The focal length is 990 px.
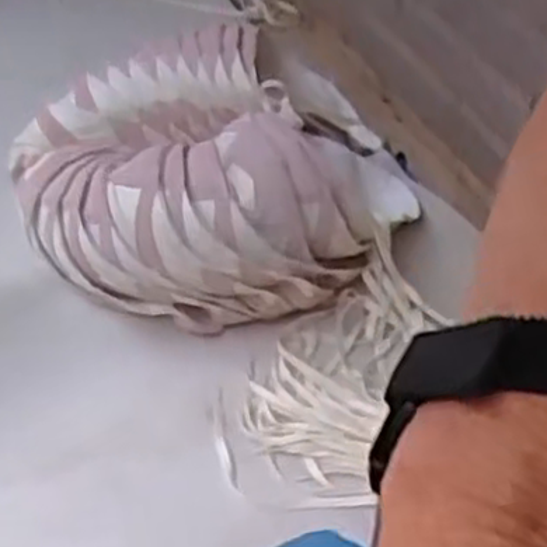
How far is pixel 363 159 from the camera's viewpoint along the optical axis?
1077mm

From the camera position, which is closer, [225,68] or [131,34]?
[225,68]

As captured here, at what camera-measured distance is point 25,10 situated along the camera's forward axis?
4.721 feet

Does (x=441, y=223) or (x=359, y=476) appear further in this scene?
(x=441, y=223)

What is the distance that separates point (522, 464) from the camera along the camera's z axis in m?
0.212

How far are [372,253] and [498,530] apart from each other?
754 millimetres

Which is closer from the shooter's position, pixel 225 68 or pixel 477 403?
pixel 477 403

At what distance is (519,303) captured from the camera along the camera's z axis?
24.0 centimetres

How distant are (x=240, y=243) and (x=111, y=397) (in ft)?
0.642

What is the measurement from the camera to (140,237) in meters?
0.867

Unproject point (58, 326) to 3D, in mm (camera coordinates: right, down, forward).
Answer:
(-204, 51, 941)

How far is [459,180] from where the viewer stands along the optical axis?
45.37 inches

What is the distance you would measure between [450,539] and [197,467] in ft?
2.272

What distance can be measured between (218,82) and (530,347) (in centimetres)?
86.4

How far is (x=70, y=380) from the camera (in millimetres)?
919

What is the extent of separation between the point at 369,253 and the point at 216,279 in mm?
160

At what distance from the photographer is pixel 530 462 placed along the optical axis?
8.36 inches

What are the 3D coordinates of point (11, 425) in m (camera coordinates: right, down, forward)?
(-0.237, 0.138, 0.890)

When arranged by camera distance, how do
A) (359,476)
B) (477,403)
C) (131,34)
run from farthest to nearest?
(131,34) > (359,476) > (477,403)

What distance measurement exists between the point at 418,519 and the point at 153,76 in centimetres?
88.4

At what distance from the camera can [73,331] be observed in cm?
94.1

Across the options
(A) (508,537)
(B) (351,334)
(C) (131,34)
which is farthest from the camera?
(C) (131,34)

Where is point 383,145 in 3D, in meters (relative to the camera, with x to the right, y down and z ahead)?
(0.123, -0.141, 1.119)
